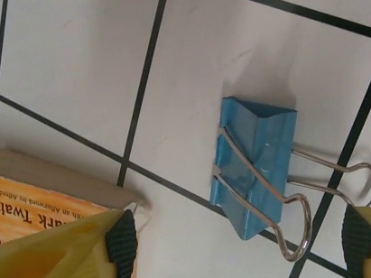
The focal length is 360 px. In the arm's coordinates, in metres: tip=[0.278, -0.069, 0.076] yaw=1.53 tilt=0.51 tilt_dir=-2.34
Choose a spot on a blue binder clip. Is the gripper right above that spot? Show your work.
Blue binder clip: at (254, 164)
Spot straight below the gripper: (293, 160)
Offset right in the image ≈ -0.011 m
Offset up in the image ≈ 0.002 m
Image right, in the arm's axes = (cos(yaw), sin(yaw)) = (cos(1.53), sin(1.53)) = (0.041, 0.999)
Image up, in the arm's axes = (-sin(yaw), cos(yaw)) = (-0.999, 0.041)
Move = offset right × image right + offset up × image up = -0.011 × (0.041, 0.999) + 0.002 × (-0.999, 0.041) = (-0.002, -0.011) m
New position = tip + move = (0.278, -0.069) + (-0.002, -0.011) = (0.276, -0.080) m
Length of the move = √((-0.002)² + (-0.011)²) = 0.011 m
Lined up (within 0.02 m)? 0.011 < 0.02, so yes
